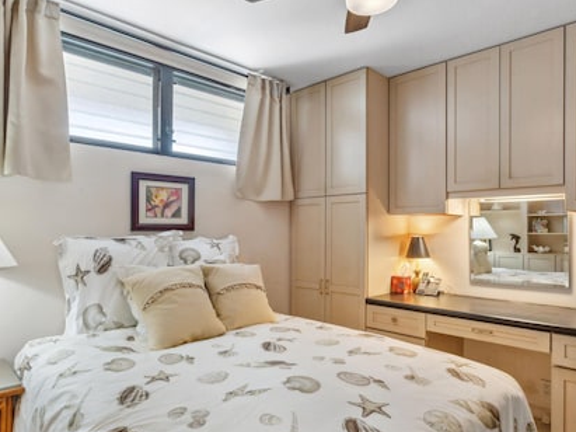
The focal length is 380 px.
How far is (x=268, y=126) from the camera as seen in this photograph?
3266 mm

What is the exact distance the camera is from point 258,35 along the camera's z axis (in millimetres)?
2578

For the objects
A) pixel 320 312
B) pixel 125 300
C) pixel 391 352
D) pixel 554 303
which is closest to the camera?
pixel 391 352

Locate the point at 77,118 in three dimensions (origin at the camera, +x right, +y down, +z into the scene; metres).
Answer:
(-1.29, -0.60, 2.40)

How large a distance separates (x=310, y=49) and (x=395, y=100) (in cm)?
86

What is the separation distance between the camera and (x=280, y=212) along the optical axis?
3457 millimetres

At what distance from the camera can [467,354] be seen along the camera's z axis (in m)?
2.94

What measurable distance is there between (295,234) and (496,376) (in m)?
2.18

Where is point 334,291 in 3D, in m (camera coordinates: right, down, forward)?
(0.38, 0.62, 3.13)

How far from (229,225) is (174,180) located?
571mm

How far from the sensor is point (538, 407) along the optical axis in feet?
8.63

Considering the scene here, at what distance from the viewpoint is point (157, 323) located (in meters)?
1.79

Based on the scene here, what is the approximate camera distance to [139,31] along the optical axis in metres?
2.51

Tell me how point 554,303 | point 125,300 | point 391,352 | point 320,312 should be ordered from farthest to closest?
point 320,312
point 554,303
point 125,300
point 391,352

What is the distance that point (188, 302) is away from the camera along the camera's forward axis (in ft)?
6.21

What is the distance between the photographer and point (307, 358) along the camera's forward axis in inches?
63.1

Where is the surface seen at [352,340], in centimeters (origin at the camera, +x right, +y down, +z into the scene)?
(32, 62, 190)

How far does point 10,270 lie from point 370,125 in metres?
2.53

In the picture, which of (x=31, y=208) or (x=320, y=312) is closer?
(x=31, y=208)

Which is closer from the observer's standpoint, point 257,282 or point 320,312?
point 257,282

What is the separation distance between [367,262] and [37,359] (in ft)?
7.04

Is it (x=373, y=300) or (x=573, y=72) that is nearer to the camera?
(x=573, y=72)

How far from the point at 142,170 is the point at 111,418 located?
177 cm
